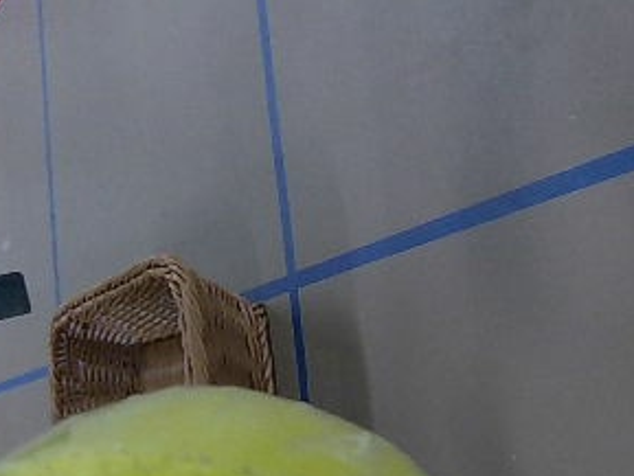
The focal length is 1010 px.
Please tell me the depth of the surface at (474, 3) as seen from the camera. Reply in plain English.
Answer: It's about 47.8 centimetres away.
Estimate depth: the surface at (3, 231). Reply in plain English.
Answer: Close to 109.2 centimetres.
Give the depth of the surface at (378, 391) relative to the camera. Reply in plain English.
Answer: Around 53.7 centimetres.
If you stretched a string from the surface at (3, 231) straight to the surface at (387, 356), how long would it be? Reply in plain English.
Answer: Just about 67.3 centimetres.
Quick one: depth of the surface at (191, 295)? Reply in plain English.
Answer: 57.9 centimetres from the camera.
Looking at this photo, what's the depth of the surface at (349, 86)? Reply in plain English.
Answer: The camera is 56.4 centimetres from the surface at (349, 86).
